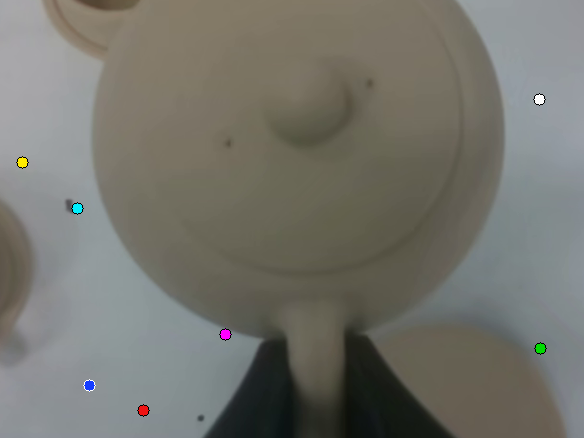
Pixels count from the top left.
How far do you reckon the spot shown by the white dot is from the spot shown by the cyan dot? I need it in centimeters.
22.1
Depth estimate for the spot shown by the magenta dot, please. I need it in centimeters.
25.0
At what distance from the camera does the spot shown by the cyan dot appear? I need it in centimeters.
25.1
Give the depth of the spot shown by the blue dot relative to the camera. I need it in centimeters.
24.1
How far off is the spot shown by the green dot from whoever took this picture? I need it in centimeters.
26.8
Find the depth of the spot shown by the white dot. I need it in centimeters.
28.6
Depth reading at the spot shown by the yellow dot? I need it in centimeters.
25.2
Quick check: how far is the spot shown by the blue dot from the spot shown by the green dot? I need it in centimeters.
19.8
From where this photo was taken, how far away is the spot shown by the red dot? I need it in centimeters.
24.1
